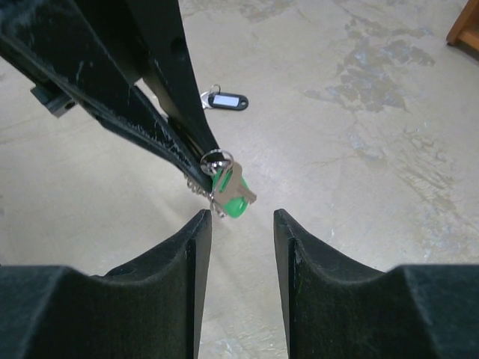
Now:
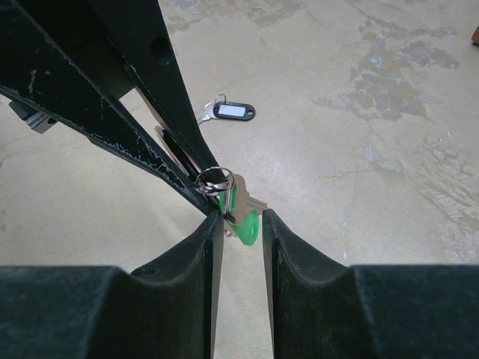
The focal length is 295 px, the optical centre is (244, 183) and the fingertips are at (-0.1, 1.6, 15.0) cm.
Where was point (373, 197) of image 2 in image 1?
[357, 181]
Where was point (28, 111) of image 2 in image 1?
[48, 97]
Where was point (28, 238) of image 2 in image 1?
[27, 221]
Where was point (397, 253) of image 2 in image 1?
[379, 230]
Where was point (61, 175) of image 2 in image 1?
[58, 160]
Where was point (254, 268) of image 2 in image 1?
[249, 245]
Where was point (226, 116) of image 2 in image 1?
[220, 106]
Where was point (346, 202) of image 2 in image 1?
[333, 185]
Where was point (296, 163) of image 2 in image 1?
[286, 150]
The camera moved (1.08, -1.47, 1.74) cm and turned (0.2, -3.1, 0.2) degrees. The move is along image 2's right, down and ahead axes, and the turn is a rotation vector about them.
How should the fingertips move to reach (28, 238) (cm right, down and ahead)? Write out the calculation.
In image 1: (27, 221)
Lens distortion: small
With the camera's turn undone = (27, 221) rotated by (-0.2, 3.1, -0.2) degrees = (51, 221)
Shift in x = 51 − 28 = 23 px
Pixels from centre = 51 − 244 = -193 px
Depth = (focal length × move right − pixels from centre × move ahead) ÷ shift = (295 × 1.08 − (-193) × 1.74) ÷ 23 = (318.6 − (-335.82)) ÷ 23 = 654.42 ÷ 23 = 28.5 cm
Right of the camera ≈ -21.2 cm
Down from the camera ≈ 5.5 cm
From the fingertips = (right, down, depth) − fingertips = (-21.2, 5.5, 28.5) − (-0.1, 1.6, 15.0) = (-21.1, 3.9, 13.5) cm
Between the fingers? no
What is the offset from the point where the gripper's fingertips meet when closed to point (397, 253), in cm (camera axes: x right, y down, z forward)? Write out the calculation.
In image 1: (379, 230)
Lens distortion: small
With the camera's turn undone = (379, 230) rotated by (-0.2, 3.1, -0.2) degrees = (399, 232)
Shift in y = 232 − 253 = -21 px
Pixels from centre = 232 − 183 = 49 px
Depth = (focal length × move down − pixels from centre × move ahead) ÷ shift = (295 × (-1.47) − 49 × 1.74) ÷ (-21) = (-433.65 − 85.26) ÷ (-21) = -518.91 ÷ (-21) = 24.7 cm
Right of the camera ≈ 13.0 cm
Down from the camera ≈ 5.9 cm
From the fingertips = (right, down, depth) − fingertips = (13.0, 5.9, 24.7) − (-0.1, 1.6, 15.0) = (13.1, 4.3, 9.7) cm
Between the fingers? no
